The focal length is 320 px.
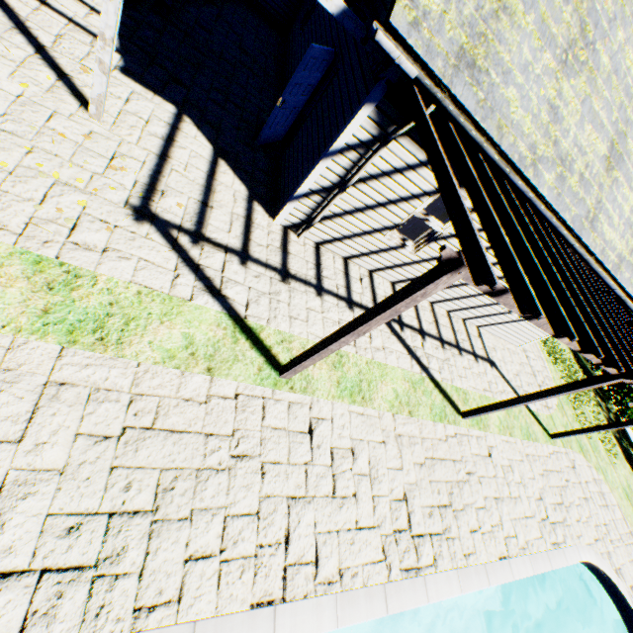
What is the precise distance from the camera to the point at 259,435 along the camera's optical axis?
13.5 feet

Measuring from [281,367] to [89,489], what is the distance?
8.34ft

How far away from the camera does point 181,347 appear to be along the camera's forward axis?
13.2ft

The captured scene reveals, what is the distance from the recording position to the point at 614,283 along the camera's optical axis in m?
8.10

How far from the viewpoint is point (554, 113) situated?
5.35 m

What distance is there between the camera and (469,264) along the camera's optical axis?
269cm

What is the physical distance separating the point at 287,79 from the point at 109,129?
245 inches

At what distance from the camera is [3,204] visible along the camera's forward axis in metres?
3.54

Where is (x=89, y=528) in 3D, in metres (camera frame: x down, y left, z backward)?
(1.87, 2.00, -2.79)

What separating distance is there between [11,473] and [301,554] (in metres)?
3.03

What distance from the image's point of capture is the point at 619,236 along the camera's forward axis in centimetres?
744

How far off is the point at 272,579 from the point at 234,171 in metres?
6.50

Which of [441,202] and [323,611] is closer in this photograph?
[323,611]

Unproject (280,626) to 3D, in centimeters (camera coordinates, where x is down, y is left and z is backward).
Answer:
(322, 37, -329)

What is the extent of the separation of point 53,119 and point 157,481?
4992mm

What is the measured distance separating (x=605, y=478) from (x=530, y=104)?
12695mm

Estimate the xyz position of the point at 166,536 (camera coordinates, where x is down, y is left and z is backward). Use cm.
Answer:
(215, 146, -309)

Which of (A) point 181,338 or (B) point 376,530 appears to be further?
(B) point 376,530

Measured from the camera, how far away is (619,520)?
32.9 feet

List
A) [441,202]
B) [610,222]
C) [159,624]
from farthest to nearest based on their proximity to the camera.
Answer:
[610,222]
[441,202]
[159,624]

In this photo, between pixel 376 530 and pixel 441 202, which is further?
pixel 441 202

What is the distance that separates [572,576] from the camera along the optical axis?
8.66 meters

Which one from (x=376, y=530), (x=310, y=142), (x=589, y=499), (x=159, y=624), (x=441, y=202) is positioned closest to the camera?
(x=159, y=624)
